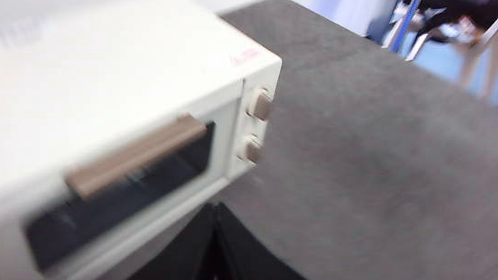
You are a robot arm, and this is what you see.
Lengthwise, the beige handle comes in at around 13cm.
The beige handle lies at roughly 34cm from the camera.
